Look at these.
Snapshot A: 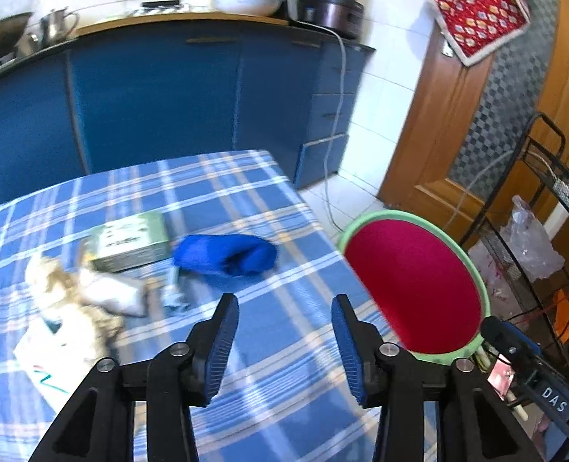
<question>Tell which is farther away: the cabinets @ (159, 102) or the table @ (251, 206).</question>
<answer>the cabinets</answer>
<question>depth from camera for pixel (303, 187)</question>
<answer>about 52.2 inches</answer>
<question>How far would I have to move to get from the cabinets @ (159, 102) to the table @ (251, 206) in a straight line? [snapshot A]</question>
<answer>about 17.6 inches</answer>
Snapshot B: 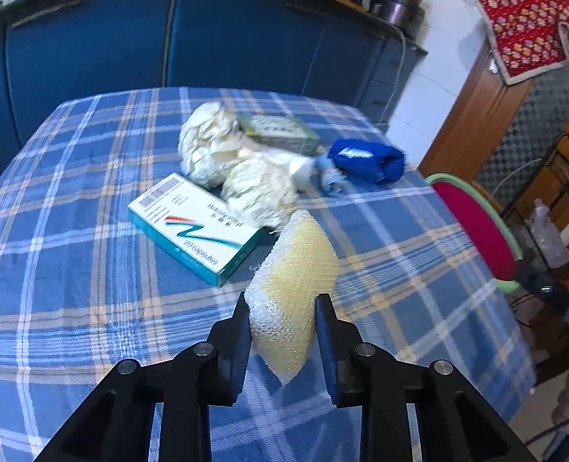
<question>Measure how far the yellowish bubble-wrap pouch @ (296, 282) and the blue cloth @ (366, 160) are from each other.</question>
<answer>about 7.1 inches</answer>
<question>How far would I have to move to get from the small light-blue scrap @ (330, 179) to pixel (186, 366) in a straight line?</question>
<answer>about 8.1 inches</answer>
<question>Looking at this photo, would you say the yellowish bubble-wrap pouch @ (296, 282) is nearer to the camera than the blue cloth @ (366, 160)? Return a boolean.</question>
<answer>true</answer>
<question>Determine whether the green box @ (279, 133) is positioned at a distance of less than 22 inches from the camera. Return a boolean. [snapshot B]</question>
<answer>true</answer>
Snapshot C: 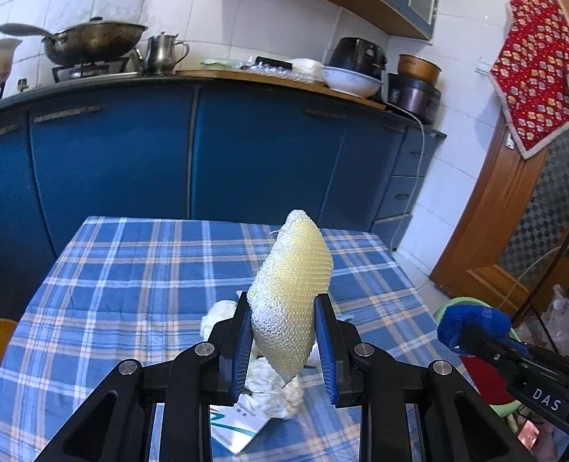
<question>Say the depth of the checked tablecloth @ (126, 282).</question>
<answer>about 11.3 inches</answer>
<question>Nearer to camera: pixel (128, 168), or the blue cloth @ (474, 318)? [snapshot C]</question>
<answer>the blue cloth @ (474, 318)</answer>
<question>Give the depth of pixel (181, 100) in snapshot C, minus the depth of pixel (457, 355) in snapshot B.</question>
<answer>12.0 inches</answer>
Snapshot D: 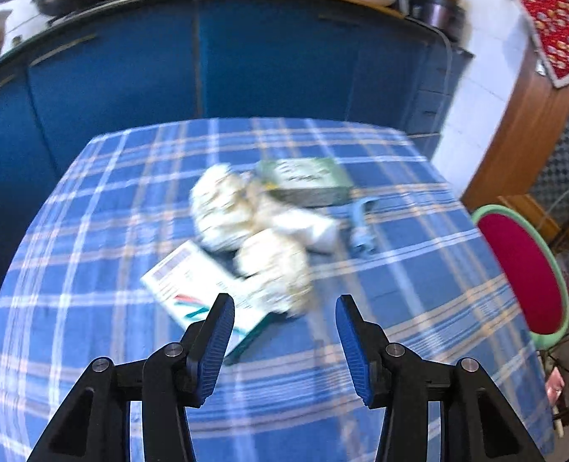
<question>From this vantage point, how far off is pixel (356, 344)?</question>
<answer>about 3.2 inches</answer>
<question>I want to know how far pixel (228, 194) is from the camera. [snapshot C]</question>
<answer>about 26.1 inches</answer>
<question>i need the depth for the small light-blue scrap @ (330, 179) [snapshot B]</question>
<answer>about 9.4 inches</answer>
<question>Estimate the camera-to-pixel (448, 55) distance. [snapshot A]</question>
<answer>about 28.7 inches</answer>
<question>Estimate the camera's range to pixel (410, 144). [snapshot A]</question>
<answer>about 42.1 inches</answer>
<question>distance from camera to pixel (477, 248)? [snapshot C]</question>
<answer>about 41.1 inches</answer>
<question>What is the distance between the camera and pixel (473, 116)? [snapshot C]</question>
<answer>about 37.8 inches</answer>
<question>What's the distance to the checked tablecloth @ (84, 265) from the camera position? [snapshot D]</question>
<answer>about 7.5 inches</answer>
